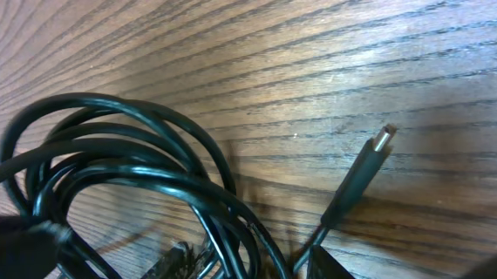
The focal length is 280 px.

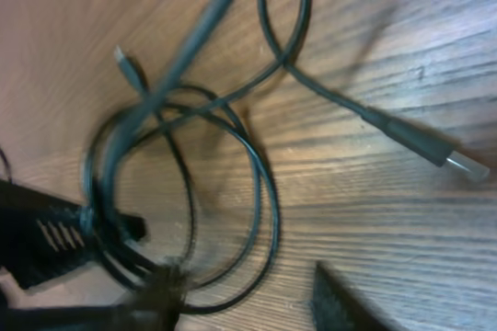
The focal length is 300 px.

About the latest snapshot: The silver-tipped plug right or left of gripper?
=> Right
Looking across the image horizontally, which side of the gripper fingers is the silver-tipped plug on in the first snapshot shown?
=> Right
